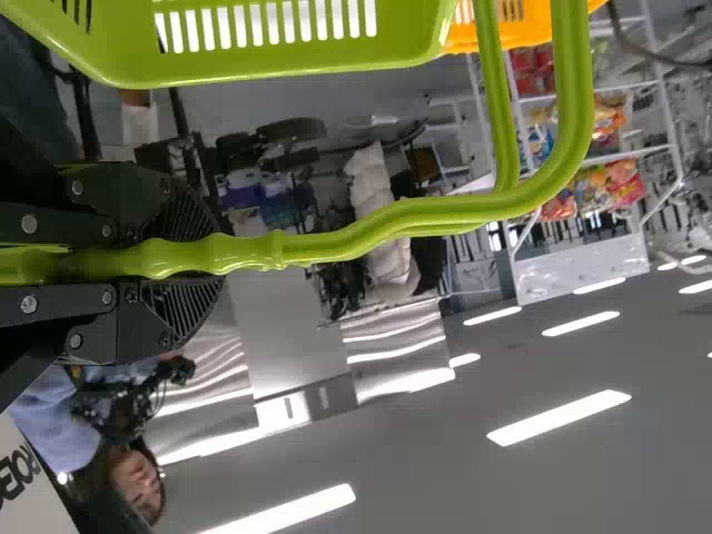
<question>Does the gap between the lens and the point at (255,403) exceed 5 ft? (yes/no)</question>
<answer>Yes</answer>
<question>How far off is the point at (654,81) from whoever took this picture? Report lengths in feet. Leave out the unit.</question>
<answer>5.9</answer>
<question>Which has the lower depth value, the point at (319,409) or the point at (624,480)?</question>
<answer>point at (624,480)</answer>
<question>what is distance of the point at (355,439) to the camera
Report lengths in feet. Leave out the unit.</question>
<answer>13.1</answer>
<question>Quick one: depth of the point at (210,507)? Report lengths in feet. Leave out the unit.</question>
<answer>10.8</answer>
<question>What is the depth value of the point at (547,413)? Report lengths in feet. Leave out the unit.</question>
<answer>11.8</answer>
